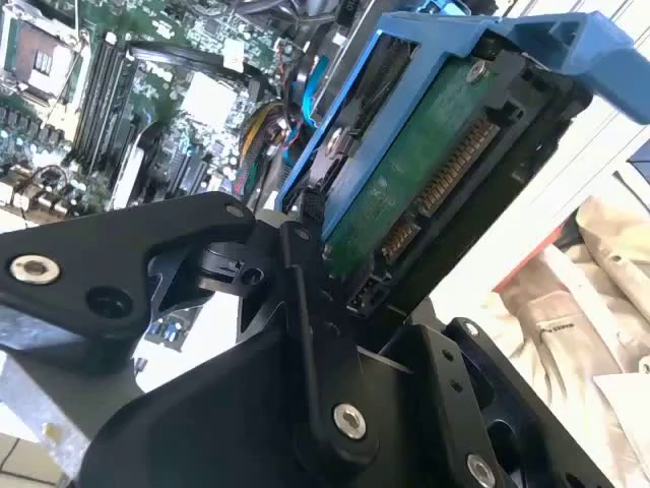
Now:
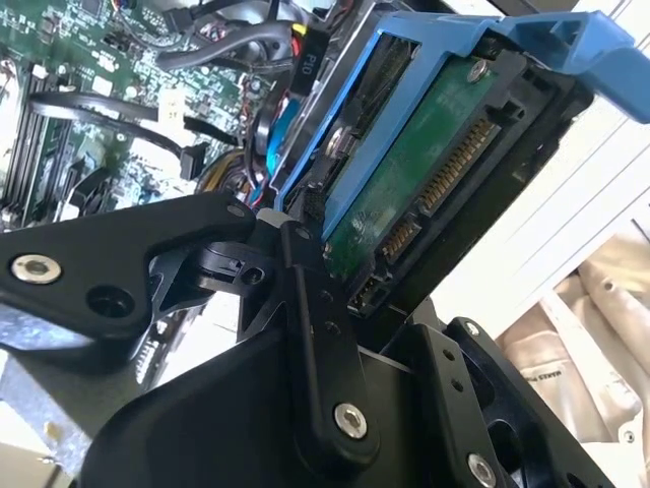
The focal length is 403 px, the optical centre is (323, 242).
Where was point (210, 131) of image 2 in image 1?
[260, 77]
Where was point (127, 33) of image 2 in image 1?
[182, 4]
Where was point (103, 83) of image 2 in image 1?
hidden
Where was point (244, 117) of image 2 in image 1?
[278, 76]
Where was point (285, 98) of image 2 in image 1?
[316, 56]
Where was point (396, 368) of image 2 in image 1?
on the gripper
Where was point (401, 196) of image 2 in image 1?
on the gripper
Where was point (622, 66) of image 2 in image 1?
moved
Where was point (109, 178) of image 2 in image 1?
[162, 132]
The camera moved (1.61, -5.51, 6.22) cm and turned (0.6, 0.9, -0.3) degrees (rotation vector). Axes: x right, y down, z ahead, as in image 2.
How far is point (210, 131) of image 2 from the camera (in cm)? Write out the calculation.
In image 1: (260, 77)
Lens distortion: small
Without the rotation = (260, 77) rotated by (-0.6, -0.9, 0.3) degrees = (255, 81)
Disparity in y = 81 - 131 = -50 px
Pixels from centre = 81 - 242 = -161 px
Depth = (focal length * move down - pixels from centre * move ahead) / disparity = (403 * (-5.51) - (-161) * 6.22) / (-50) = (-2220.53 - (-1001.42)) / (-50) = -1219.11 / (-50) = 24.4 cm
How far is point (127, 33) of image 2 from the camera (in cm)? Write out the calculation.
In image 1: (182, 4)
Lens distortion: small
Without the rotation = (182, 4) rotated by (-0.6, -0.9, 0.3) degrees = (177, 8)
Disparity in x = 177 - 127 = 50 px
Pixels from centre = 177 - 323 = -146 px
Depth = (focal length * move right - pixels from centre * move ahead) / disparity = (403 * 1.61 - (-146) * 6.22) / 50 = (648.83 - (-908.12)) / 50 = 1556.95 / 50 = 31.1 cm
